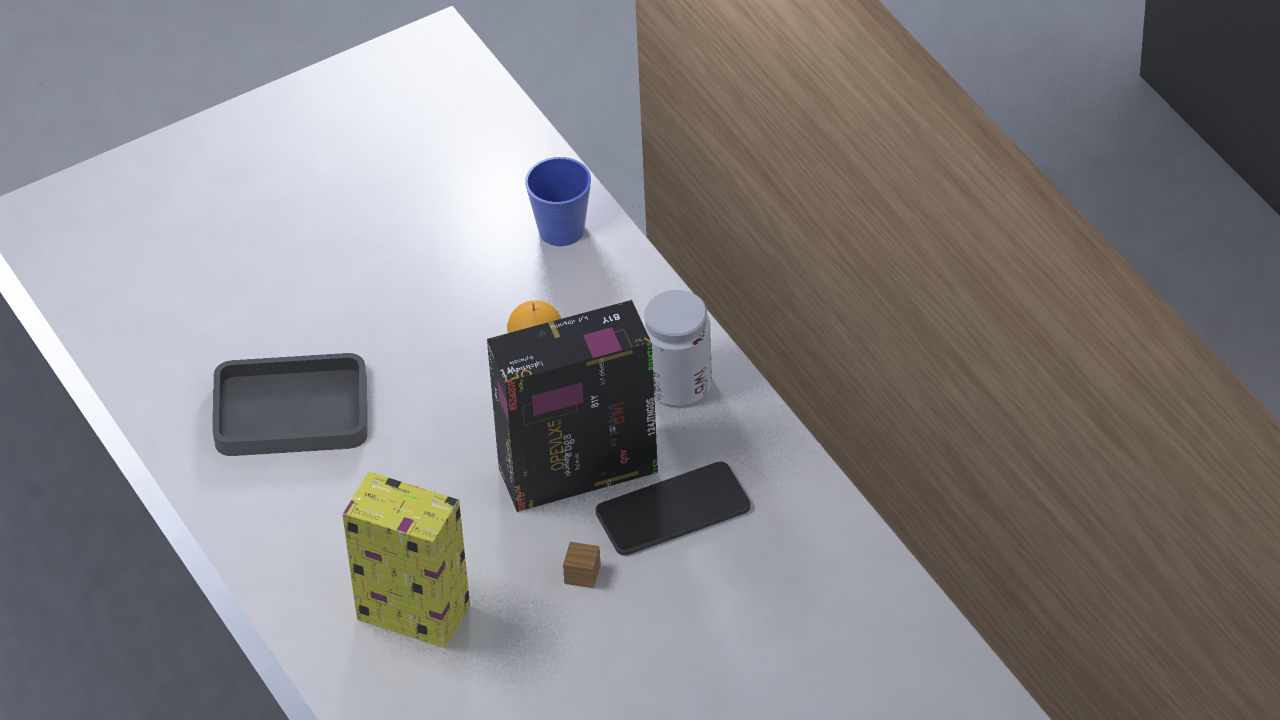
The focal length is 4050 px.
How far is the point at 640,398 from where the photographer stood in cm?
414.9

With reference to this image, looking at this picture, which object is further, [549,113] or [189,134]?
[549,113]

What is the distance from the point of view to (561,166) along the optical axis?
4458 mm

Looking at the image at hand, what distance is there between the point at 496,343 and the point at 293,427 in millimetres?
313

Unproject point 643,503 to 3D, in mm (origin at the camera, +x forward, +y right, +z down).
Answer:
(4206, 4, 149)

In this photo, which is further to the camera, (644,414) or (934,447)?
(934,447)

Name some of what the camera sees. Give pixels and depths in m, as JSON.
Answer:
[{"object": "cube", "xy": [581, 564], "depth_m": 4.124}, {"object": "jar", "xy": [679, 346], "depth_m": 4.233}]

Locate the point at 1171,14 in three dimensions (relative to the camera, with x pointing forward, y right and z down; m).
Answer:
(5.498, 0.722, -0.469)

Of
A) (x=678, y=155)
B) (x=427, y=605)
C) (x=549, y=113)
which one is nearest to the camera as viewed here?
(x=427, y=605)

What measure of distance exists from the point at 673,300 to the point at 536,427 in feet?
0.75

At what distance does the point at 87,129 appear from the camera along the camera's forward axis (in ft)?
18.56

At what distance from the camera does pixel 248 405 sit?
14.183 ft

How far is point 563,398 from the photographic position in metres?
4.11

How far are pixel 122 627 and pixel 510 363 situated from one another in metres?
0.51

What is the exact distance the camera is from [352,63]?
4678mm

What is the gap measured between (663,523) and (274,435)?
0.43 m

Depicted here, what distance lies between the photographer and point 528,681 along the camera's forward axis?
4065 millimetres

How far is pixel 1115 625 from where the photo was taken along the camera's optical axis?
441.3cm
